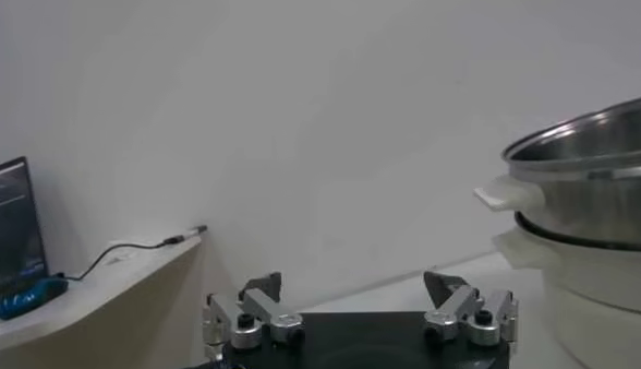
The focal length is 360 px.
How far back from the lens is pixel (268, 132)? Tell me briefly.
Estimated at 68.1 cm.
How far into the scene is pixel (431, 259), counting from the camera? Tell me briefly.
Roughly 67.8 cm from the viewpoint.
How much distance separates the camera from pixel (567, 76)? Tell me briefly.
60.3 cm, roughly.
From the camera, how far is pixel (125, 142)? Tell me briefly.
Estimated at 71.7 cm.
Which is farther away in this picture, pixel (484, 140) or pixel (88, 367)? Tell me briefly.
Pixel (88, 367) is more distant.
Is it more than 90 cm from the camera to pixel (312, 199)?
no
